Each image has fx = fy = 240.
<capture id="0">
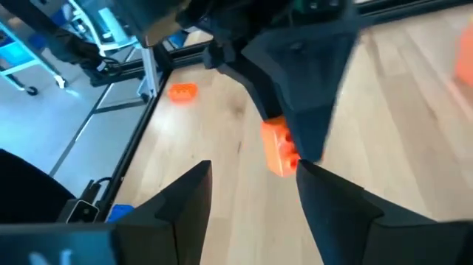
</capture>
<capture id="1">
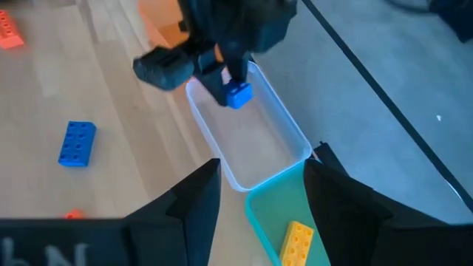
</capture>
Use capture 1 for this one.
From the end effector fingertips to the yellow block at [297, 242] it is 28.0 cm.
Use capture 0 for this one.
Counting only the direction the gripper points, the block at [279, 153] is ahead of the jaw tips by 4.1 cm.
